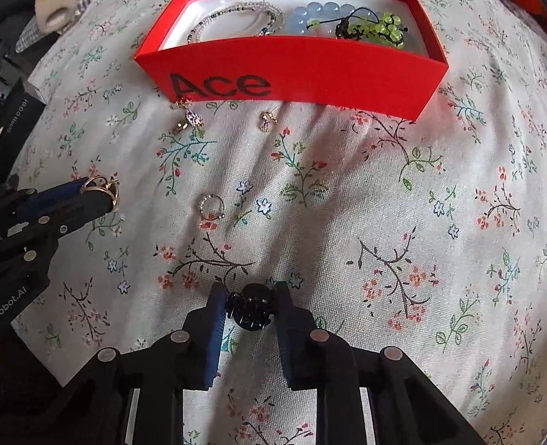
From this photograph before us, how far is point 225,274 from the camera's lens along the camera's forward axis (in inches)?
5.20

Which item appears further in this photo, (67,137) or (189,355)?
(67,137)

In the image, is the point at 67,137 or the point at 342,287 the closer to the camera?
the point at 342,287

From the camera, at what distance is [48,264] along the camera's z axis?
0.267 feet

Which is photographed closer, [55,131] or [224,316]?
[224,316]

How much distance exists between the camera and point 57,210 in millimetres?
93

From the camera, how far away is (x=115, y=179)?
154 mm

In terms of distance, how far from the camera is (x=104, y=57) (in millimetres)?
181

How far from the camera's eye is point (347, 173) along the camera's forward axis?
13.3 centimetres

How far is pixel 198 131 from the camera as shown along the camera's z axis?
6.02 inches

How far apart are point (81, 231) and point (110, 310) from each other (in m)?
0.066

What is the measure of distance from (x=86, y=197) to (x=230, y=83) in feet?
0.376

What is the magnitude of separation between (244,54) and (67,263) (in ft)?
0.636

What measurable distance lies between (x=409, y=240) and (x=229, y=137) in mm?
126

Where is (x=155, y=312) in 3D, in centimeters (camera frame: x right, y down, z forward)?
(-7.1, 5.5, 12.9)

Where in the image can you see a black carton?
(8,128)

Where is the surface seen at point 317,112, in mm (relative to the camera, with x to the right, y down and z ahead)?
(30, -72, 148)

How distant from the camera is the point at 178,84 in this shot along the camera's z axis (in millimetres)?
141
